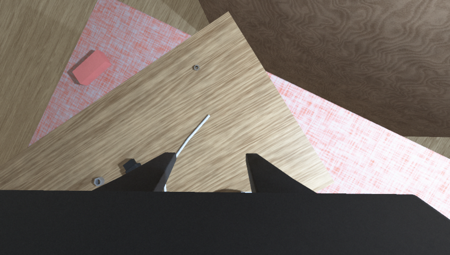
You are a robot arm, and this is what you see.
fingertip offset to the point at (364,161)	right 240 millimeters; down 110 millimeters; forward 212 millimeters
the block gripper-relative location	left 255 millimeters; up 37 millimeters; forward 333 millimeters
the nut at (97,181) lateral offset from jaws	left 249 millimeters
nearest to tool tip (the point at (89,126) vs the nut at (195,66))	the nut at (195,66)
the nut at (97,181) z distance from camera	435 millimeters
